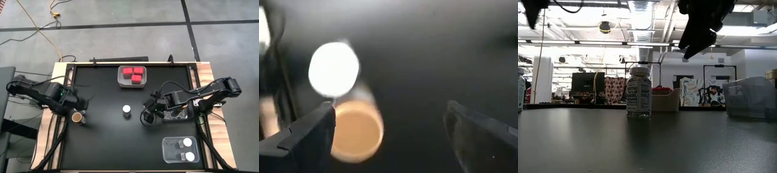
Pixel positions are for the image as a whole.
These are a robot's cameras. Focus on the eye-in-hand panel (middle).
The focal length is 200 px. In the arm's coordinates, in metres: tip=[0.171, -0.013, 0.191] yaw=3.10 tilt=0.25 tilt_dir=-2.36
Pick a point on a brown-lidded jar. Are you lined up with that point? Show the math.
Brown-lidded jar: pixel (356, 130)
Spot straight below the gripper: (356, 70)
Gap right in the image ≈ -0.012 m
Gap up in the image ≈ -0.044 m
Image right, in the arm's axes = (cos(yaw), sin(yaw)) = (cos(3.10), sin(3.10)) = (-0.999, 0.042)
Image up, in the arm's axes = (-sin(yaw), cos(yaw)) = (-0.042, -0.999)
Move = gap right × image right + gap up × image up = -0.012 × (-0.999, 0.042) + (-0.044) × (-0.042, -0.999) = (0.014, 0.043) m
New position = tip + move = (0.171, -0.013) + (0.014, 0.043) = (0.185, 0.030) m
Distance to move = √(0.014² + 0.043²) = 0.045 m
Lined up (within 0.02 m)? 0.045 ≥ 0.02, so no
